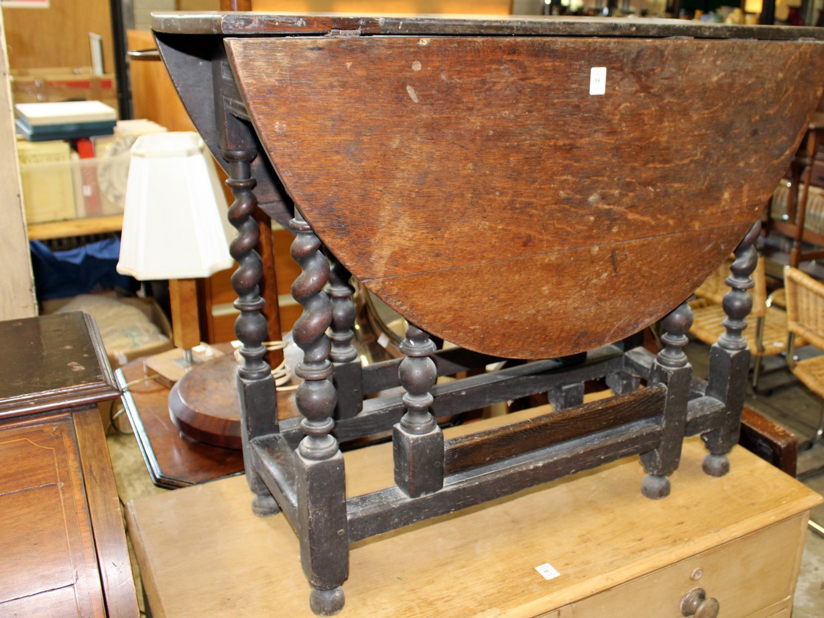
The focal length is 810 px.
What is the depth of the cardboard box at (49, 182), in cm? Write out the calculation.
Endpoints: (43, 141), (51, 221)
Actual span ≈ 24.5 cm
Span in pixels = √((51 − 43)² + (221 − 141)²) = 80 px
Distance from the camera = focal length × actual span / span in pixels = 810 × 24.5 / 80 = 248.1 cm
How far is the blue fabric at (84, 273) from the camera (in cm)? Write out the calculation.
Endpoints: (36, 292), (139, 282)
Actual span ≈ 36.5 cm
Span in pixels = √((139 − 36)² + (292 − 282)²) = 103 px
Distance from the camera = focal length × actual span / span in pixels = 810 × 36.5 / 103 = 287.0 cm
